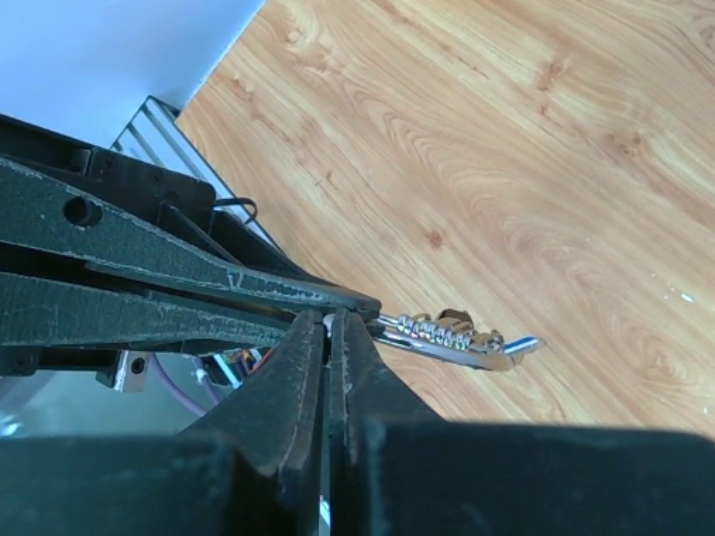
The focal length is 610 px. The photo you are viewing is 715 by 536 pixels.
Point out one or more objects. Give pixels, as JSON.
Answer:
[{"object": "hanging keys", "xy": [446, 335]}]

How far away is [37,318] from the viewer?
0.15 m

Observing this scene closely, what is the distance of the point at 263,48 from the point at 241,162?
0.13 metres

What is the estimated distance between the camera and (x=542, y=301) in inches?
19.40

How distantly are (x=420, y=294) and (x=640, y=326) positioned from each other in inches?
6.89

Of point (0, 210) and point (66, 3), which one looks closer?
point (0, 210)

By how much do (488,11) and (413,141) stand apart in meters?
0.13

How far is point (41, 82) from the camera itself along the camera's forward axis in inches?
24.69

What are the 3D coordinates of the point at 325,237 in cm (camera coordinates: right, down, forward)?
(-3.3, -3.0, 59.2)

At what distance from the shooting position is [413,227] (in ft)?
1.81

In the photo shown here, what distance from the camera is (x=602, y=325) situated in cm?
47.1

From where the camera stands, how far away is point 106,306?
15.2 centimetres

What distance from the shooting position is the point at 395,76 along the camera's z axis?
0.58 metres

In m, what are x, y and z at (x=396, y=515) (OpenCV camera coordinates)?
(0.002, 0.013, 0.033)

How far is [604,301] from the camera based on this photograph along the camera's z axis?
1.549 ft

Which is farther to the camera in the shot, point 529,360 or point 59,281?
point 529,360

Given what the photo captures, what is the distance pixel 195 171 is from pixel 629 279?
0.46m
